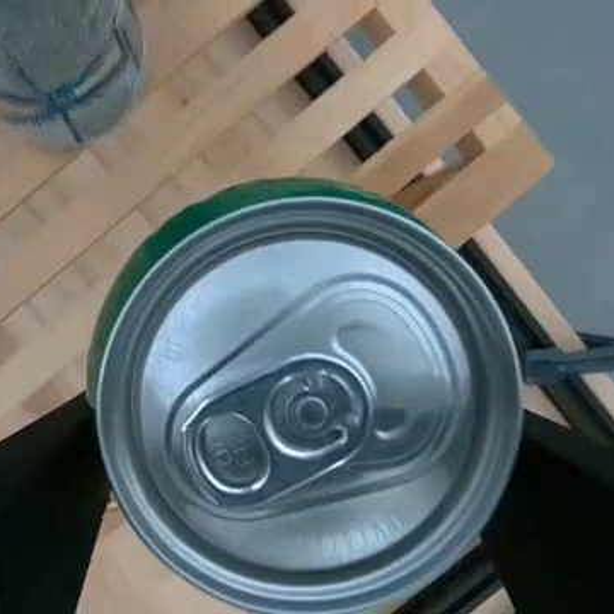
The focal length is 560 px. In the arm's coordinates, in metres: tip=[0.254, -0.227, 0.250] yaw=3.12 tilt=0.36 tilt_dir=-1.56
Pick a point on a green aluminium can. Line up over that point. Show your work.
Green aluminium can: at (306, 377)
Spot straight below the gripper: (290, 407)
Error right in the image ≈ 0.000 m
Error up in the image ≈ 0.009 m
Image right, in the arm's axes = (cos(yaw), sin(yaw)) = (cos(3.12), sin(3.12)) = (-1.000, 0.022)
Image up, in the arm's axes = (-sin(yaw), cos(yaw)) = (-0.022, -1.000)
Move = error right · image right + error up · image up = 0.000 · (-1.000, 0.022) + 0.009 · (-0.022, -1.000) = (0.000, -0.009) m
Goal = tip + move = (0.254, -0.227) + (0.000, -0.009) = (0.254, -0.236) m
Length of the move = √(0.000² + (-0.009)²) = 0.009 m
Lined up to begin with (within 0.02 m)? 0.009 < 0.02, so yes
